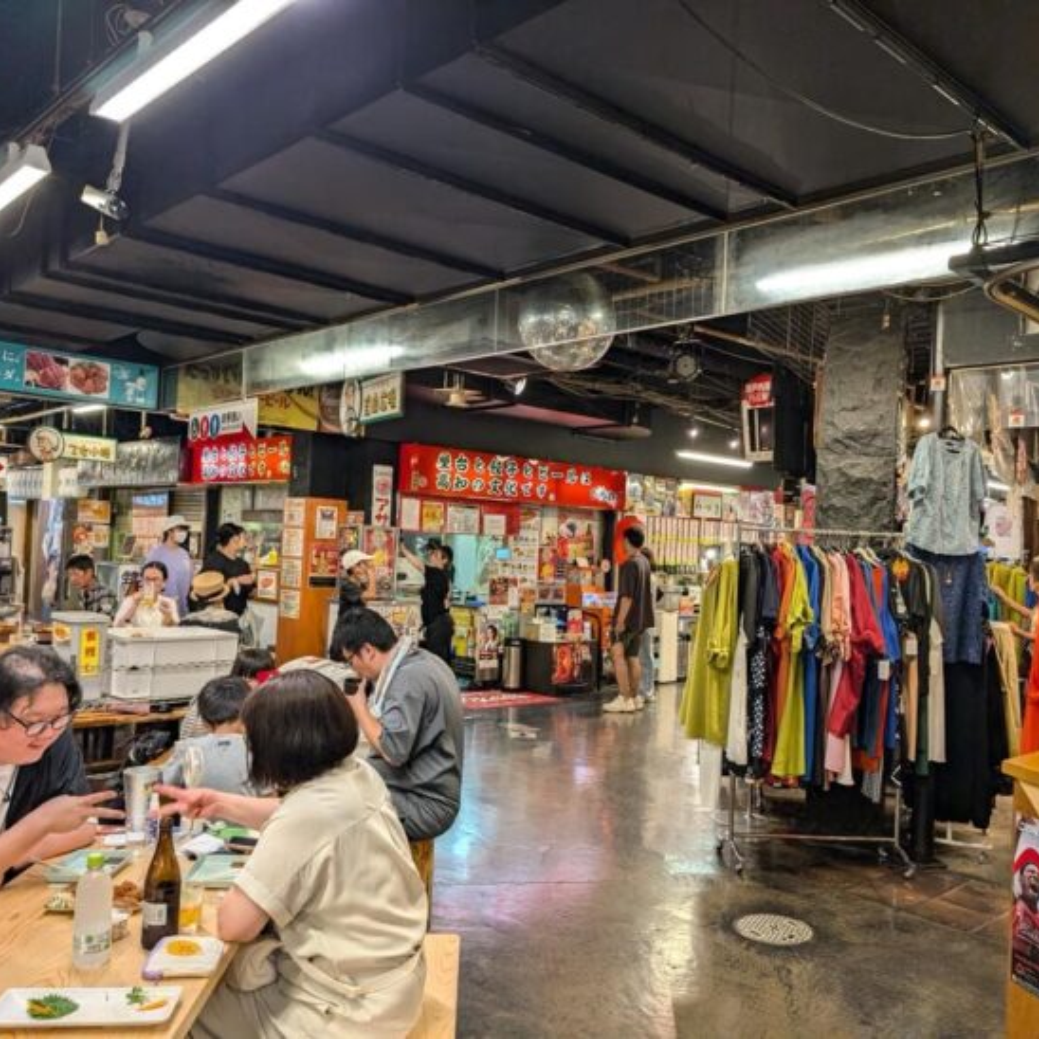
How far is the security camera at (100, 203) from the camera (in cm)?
491.4
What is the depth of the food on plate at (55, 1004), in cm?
178.2
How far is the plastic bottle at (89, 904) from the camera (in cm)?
201.4
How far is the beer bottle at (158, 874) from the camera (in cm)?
214.6
